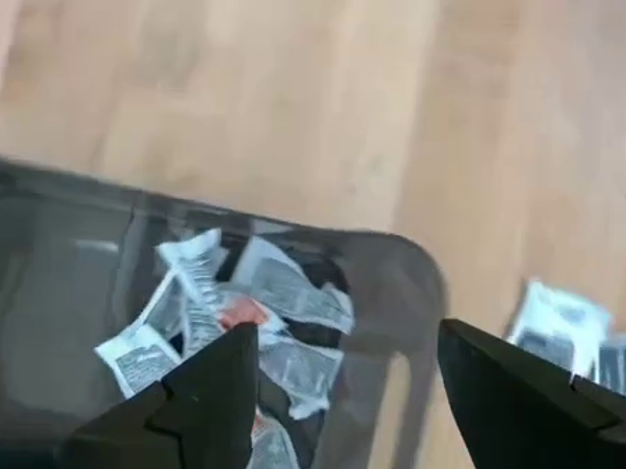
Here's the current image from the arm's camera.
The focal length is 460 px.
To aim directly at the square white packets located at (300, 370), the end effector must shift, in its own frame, down.
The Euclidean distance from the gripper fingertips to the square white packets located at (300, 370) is 10.2 centimetres.
